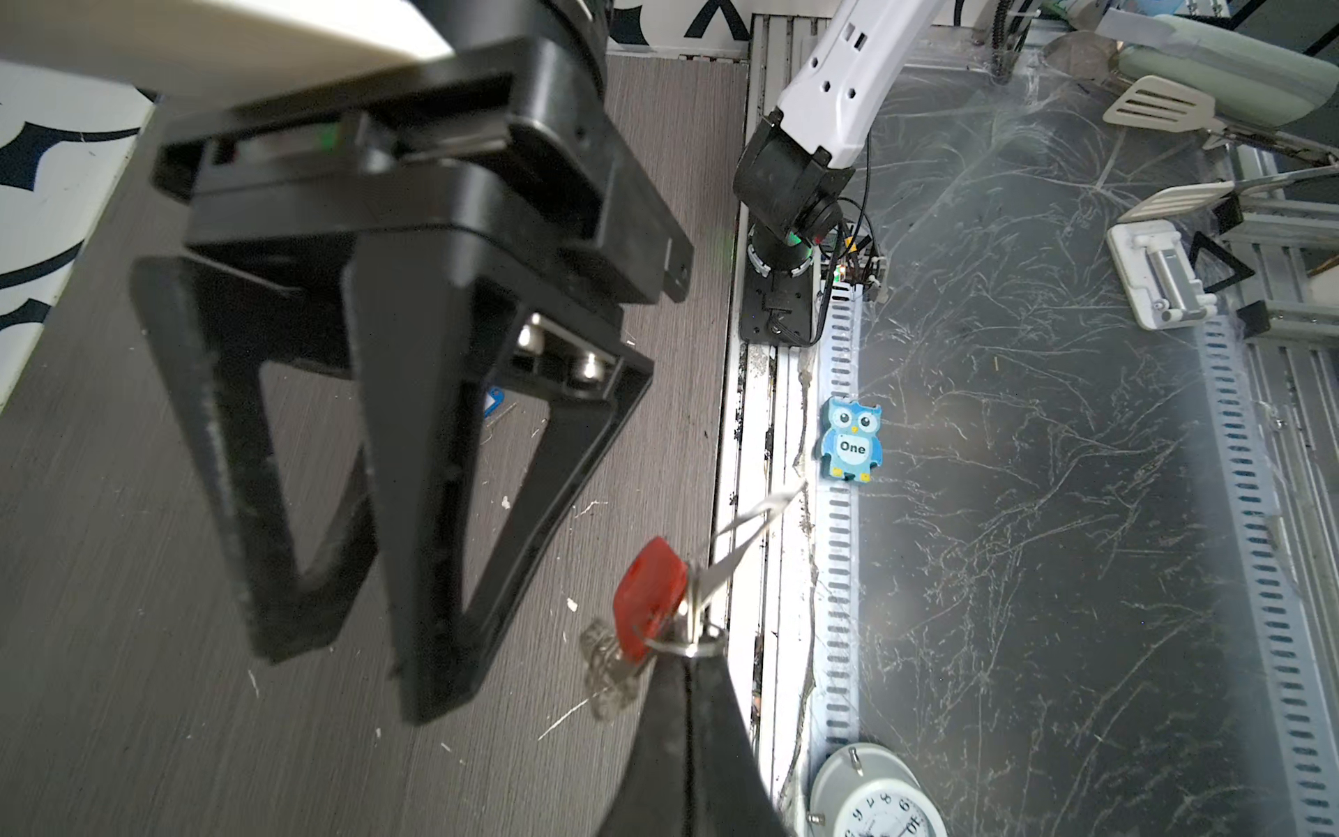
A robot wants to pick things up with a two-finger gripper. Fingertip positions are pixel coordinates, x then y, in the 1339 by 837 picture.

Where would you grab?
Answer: [[805, 438], [886, 447]]

